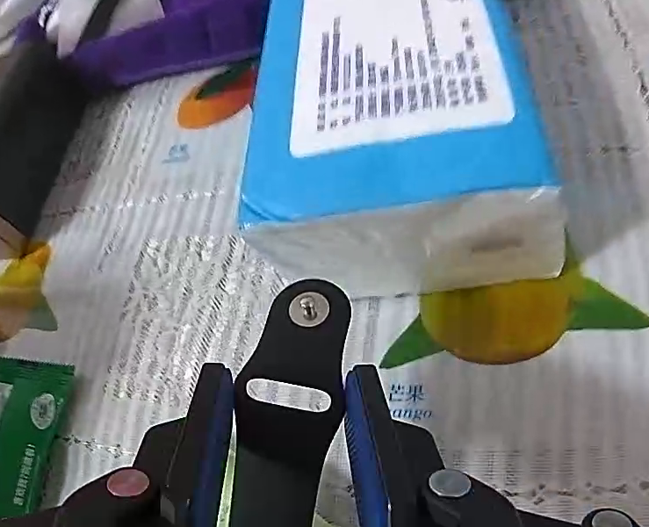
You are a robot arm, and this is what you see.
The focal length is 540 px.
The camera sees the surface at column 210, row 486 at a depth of 0.08 meters.
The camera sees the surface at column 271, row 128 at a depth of 0.16 meters.
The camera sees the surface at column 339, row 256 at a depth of 0.16 meters.
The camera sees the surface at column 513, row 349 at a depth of 0.16 meters.
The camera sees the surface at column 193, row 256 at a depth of 0.23 meters.
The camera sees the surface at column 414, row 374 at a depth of 0.17 meters.
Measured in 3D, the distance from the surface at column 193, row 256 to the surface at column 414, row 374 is 0.11 meters.
